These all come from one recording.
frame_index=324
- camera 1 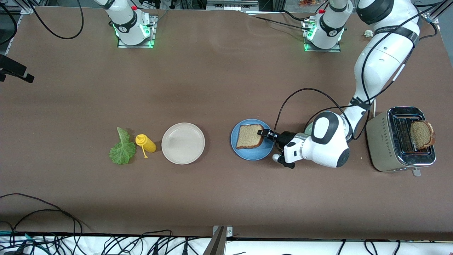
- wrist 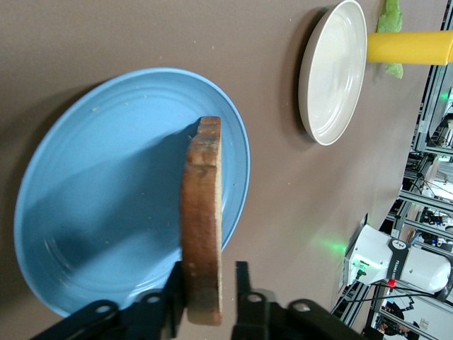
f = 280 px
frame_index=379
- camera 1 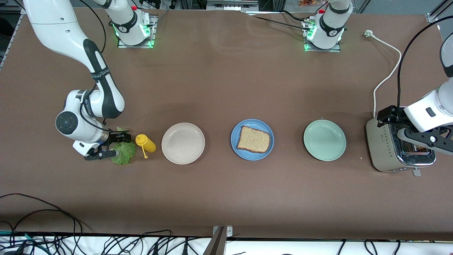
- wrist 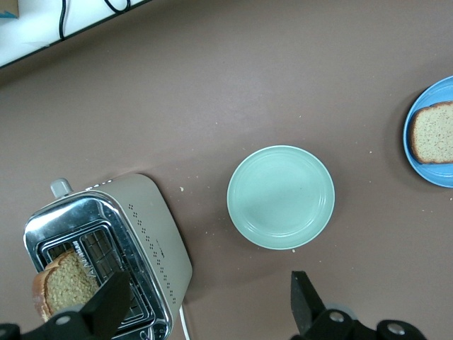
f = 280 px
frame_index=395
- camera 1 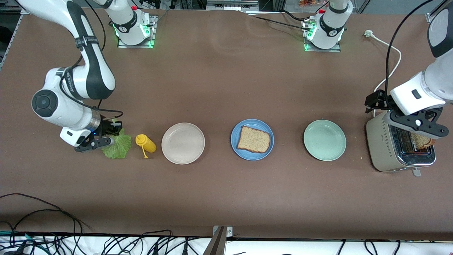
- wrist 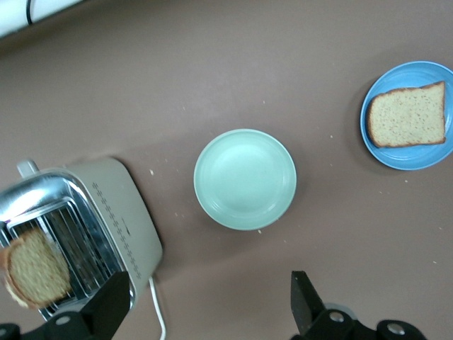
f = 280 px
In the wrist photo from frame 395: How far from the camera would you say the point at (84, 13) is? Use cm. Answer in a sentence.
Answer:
From the lens, the point at (84, 13) is about 51.5 cm away.
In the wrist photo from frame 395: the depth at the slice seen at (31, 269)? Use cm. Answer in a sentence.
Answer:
The slice seen at (31, 269) has a depth from the camera of 38.1 cm.
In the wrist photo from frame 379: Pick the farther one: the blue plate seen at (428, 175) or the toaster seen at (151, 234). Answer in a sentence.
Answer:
Depth comparison of the blue plate seen at (428, 175) and the toaster seen at (151, 234): the farther is the blue plate.
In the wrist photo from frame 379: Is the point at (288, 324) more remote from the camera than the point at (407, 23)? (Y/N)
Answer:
Y.
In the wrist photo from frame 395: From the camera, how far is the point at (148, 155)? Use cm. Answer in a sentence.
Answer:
The estimated depth of the point at (148, 155) from the camera is 55.6 cm.
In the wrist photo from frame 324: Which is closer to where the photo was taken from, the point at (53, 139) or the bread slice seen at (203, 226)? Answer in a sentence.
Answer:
When the point at (53, 139) and the bread slice seen at (203, 226) are compared by distance to the camera, the closer is the bread slice seen at (203, 226).
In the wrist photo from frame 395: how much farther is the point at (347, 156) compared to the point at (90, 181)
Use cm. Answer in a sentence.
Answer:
The front-to-back separation from the point at (90, 181) back to the point at (347, 156) is 13.3 cm.
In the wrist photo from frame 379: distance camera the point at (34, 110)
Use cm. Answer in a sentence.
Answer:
The point at (34, 110) sits 53.7 cm from the camera.
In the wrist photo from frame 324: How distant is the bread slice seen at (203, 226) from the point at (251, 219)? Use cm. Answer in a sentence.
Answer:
From the point at (251, 219) to the bread slice seen at (203, 226) it is 24.5 cm.
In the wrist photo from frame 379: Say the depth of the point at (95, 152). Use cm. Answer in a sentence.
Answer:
Looking through the camera, the point at (95, 152) is about 54.2 cm away.
